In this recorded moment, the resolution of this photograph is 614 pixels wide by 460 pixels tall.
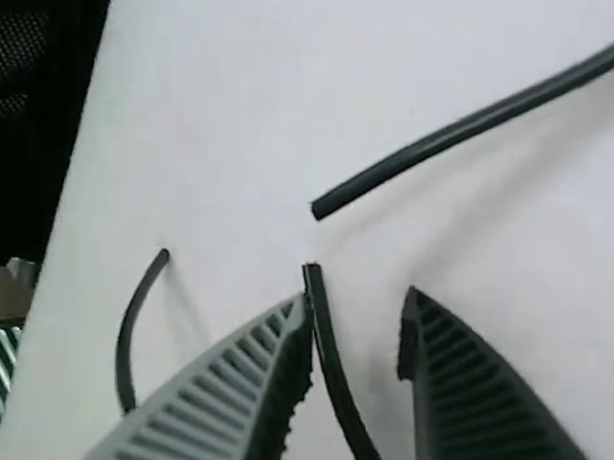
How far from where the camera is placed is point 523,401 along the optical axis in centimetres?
9.3

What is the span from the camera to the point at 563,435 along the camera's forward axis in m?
0.088

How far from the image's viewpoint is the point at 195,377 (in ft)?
0.348

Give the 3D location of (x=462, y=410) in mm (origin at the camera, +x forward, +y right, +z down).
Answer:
(94, 24, 28)

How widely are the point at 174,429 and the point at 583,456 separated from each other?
6.1cm

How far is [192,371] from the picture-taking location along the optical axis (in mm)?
107

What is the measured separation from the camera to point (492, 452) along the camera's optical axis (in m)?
0.088

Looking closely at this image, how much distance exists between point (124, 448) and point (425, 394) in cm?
4.7

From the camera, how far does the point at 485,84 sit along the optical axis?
0.110 metres

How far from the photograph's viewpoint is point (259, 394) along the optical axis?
0.105 metres

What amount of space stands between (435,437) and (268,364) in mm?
33

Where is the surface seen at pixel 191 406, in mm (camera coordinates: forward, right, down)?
(102, -19, 29)

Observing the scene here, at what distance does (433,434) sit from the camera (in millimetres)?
92

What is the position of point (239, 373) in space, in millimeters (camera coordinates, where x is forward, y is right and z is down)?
(108, -12, 25)

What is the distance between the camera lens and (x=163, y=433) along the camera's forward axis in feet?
0.319
